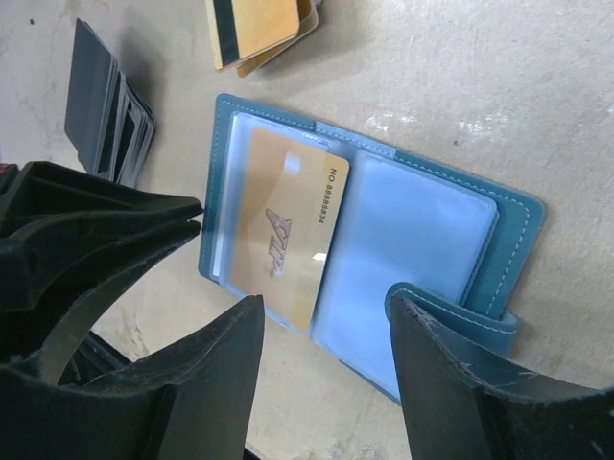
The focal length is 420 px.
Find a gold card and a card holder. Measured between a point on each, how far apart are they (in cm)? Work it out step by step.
Gold card: at (295, 179), depth ~ 18.4 cm
Card holder: at (436, 230), depth ~ 15.1 cm
Difference in the image plane ~ 5.8 cm
Depth difference = 18.4 - 15.1 = 3.3 cm
Straight-line distance = sqrt(difference in the image plane**2 + depth difference**2) = sqrt(5.8**2 + 3.3**2) = 6.7 cm
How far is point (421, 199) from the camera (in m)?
0.15
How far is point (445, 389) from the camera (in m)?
0.08
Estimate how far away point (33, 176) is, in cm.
17.8
